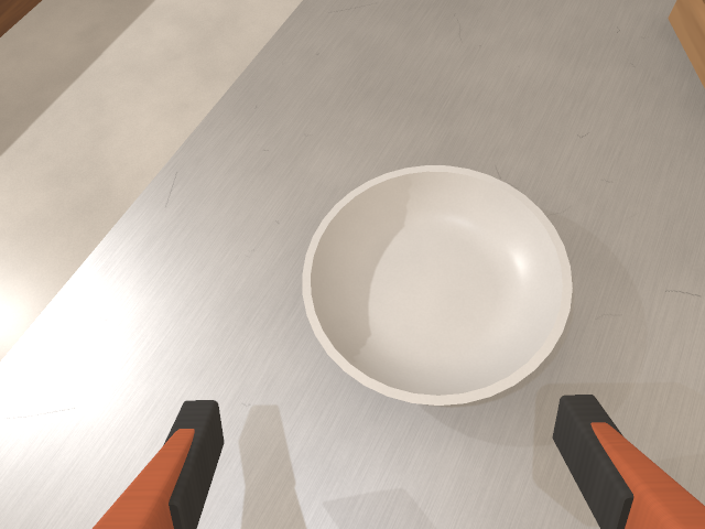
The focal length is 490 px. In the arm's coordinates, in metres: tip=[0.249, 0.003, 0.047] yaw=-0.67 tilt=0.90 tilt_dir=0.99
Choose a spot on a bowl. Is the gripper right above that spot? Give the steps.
Bowl: at (436, 284)
Going straight down, the gripper lands at: (393, 433)
Offset right in the image ≈ 0.019 m
Offset up in the image ≈ 0.051 m
Image right, in the arm's axes = (cos(yaw), sin(yaw)) = (cos(-0.67), sin(-0.67)) = (0.784, -0.621)
Image up, in the arm's axes = (-sin(yaw), cos(yaw)) = (0.621, 0.784)
Move = offset right · image right + offset up · image up = 0.019 · (0.784, -0.621) + 0.051 · (0.621, 0.784) = (0.047, 0.028) m
Goal = tip + move = (0.249, 0.003) + (0.047, 0.028) = (0.296, 0.031) m
Distance to move = √(0.047² + 0.028²) = 0.055 m
Lined up (within 0.02 m)? 0.055 ≥ 0.02, so no
